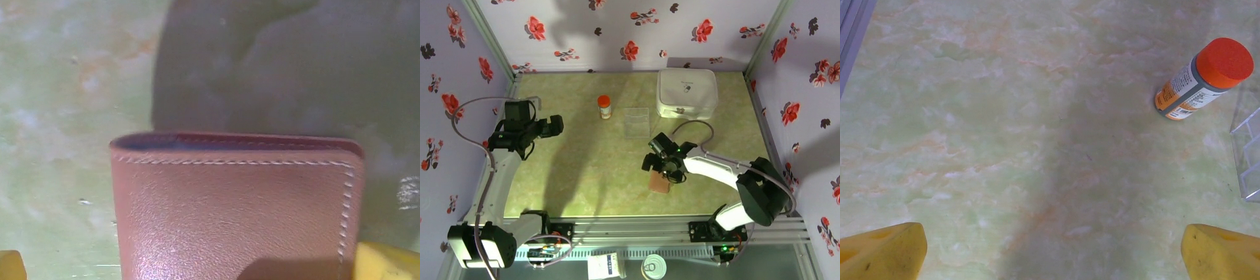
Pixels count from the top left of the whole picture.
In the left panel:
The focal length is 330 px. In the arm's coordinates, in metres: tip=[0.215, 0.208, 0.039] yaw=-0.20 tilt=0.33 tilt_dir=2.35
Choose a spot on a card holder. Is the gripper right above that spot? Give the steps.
Card holder: at (237, 227)
Where the gripper would land: (187, 261)
Error right in the image ≈ 0.014 m
Error up in the image ≈ 0.011 m
Image right, in the arm's axes = (cos(yaw), sin(yaw)) = (cos(-0.20), sin(-0.20)) = (0.980, -0.199)
Image up, in the arm's axes = (-sin(yaw), cos(yaw)) = (0.199, 0.980)
Move = error right × image right + error up × image up = 0.014 × (0.980, -0.199) + 0.011 × (0.199, 0.980) = (0.016, 0.008) m
New position = tip + move = (0.215, 0.208) + (0.016, 0.008) = (0.231, 0.216) m
Distance to move = √(0.016² + 0.008²) = 0.018 m
Lined up (within 0.02 m)? 0.018 < 0.02, so yes
